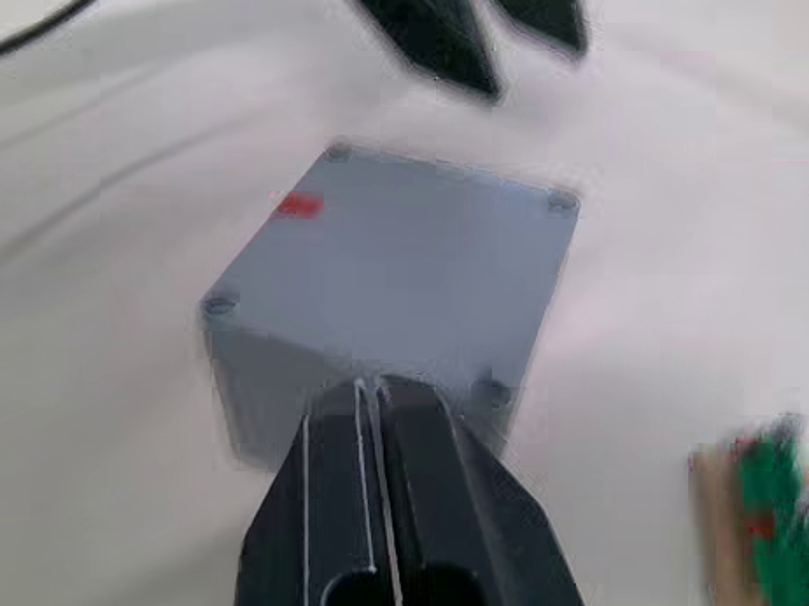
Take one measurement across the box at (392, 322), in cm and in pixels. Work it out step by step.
True size: about 6.3 cm
Edges: (217, 280), (529, 356)
Size in pixels = sqrt((529 - 217)^2 + (356 - 280)^2) = 321 px
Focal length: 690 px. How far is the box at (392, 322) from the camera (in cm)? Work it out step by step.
Depth = focal length * true size / size in pixels = 690 * 6.3 / 321 = 13.5 cm
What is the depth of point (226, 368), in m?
0.14
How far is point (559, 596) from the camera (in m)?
0.06
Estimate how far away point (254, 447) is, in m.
0.15
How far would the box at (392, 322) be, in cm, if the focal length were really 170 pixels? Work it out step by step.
Depth = focal length * true size / size in pixels = 170 * 6.3 / 321 = 3.3 cm
